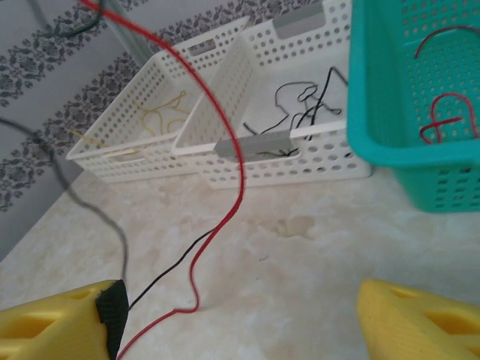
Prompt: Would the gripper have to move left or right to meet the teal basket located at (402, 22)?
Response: right

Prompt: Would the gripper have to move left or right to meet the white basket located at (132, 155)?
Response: left

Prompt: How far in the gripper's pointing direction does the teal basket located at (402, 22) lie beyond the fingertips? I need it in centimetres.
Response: 37.1

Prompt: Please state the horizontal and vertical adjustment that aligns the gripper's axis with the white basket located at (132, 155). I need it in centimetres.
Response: left: 15.4 / down: 7.6

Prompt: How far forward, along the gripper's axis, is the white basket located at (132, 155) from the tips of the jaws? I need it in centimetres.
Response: 33.0

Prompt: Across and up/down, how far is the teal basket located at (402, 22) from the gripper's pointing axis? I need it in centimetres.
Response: right: 21.5 / up: 9.6

